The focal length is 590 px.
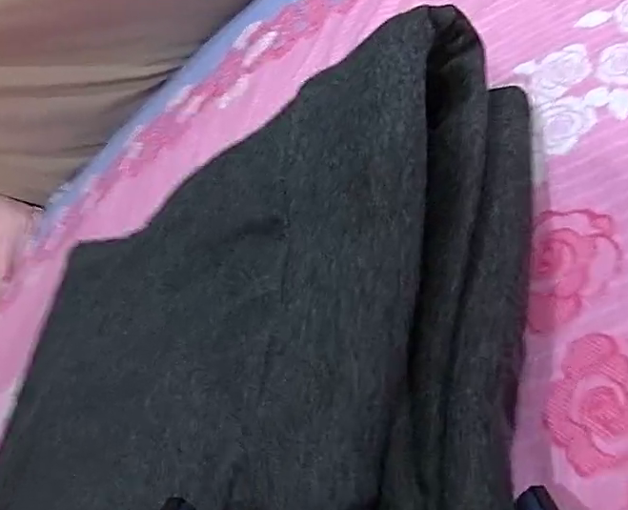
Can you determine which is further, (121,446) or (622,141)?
(121,446)

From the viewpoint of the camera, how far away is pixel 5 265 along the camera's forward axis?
840mm

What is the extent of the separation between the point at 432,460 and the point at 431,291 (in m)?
0.041

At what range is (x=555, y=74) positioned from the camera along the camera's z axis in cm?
18.4

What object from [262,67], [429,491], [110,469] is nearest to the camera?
[429,491]

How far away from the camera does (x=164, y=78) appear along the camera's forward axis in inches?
26.80

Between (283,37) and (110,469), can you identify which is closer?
(110,469)

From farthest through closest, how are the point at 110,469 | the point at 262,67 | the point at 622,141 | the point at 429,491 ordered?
1. the point at 262,67
2. the point at 110,469
3. the point at 622,141
4. the point at 429,491

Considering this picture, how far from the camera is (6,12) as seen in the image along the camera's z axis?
0.527 m

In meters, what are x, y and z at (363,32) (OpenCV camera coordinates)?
(0.026, -0.129, 0.320)

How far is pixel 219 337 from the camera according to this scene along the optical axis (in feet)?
0.694

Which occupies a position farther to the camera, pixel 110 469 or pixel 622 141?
pixel 110 469

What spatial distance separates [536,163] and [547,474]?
0.096 metres

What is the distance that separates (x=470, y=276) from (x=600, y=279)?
0.107 ft

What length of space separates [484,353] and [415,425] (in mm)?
23

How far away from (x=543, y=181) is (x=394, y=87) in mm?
51

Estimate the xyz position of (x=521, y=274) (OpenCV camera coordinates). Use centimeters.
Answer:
(5.1, 0.4, 13.7)

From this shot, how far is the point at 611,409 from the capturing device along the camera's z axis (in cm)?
11.0

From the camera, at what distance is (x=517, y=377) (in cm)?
13.1

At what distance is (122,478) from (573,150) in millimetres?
197

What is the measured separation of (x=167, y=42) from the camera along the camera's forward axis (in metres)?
0.623

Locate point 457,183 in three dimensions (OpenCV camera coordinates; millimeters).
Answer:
(37, -19, 151)

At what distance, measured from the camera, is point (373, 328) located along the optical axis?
12.5 cm
